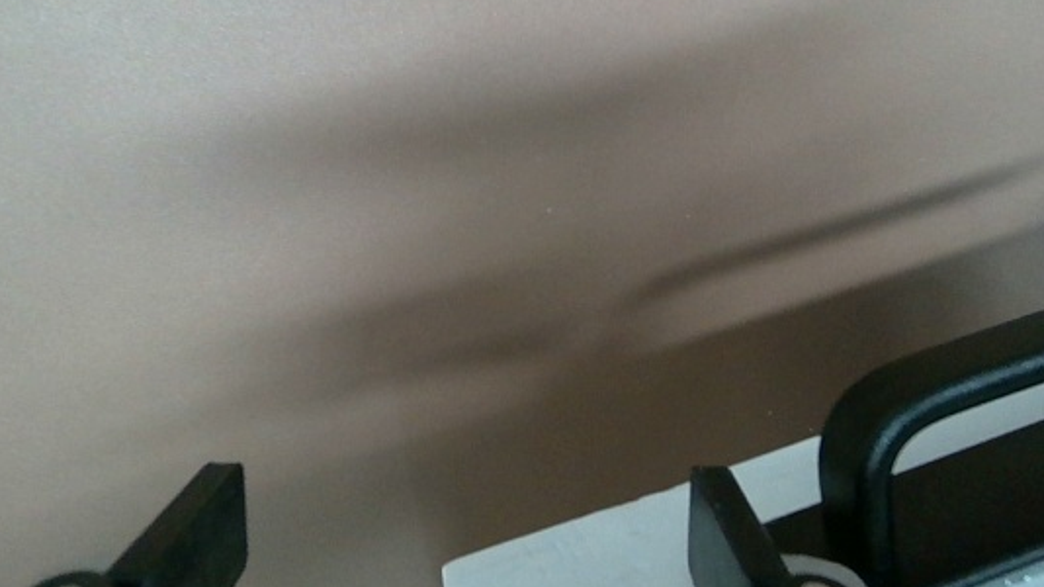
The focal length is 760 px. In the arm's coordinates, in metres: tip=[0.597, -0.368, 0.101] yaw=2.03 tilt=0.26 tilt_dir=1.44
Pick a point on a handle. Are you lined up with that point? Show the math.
Handle: at (988, 364)
Where the gripper would land: (423, 311)
Offset right in the picture ≈ 0.094 m
Offset up in the picture ≈ 0.033 m (as if seen from straight overhead; perspective puts the point's pixel below the landing spot)
Picture right, in the arm's axes = (cos(yaw), sin(yaw)) = (cos(2.03), sin(2.03)) = (-0.443, 0.896)
Picture up, in the arm's axes = (-sin(yaw), cos(yaw)) = (-0.896, -0.443)
Move = offset right × picture right + offset up × picture up = 0.094 × (-0.443, 0.896) + 0.033 × (-0.896, -0.443) = (-0.071, 0.070) m
Goal = tip + move = (0.597, -0.368) + (-0.071, 0.070) = (0.526, -0.298) m
Distance to move = √((-0.071)² + 0.070²) = 0.100 m
Lined up (within 0.02 m)? 0.100 ≥ 0.02, so no
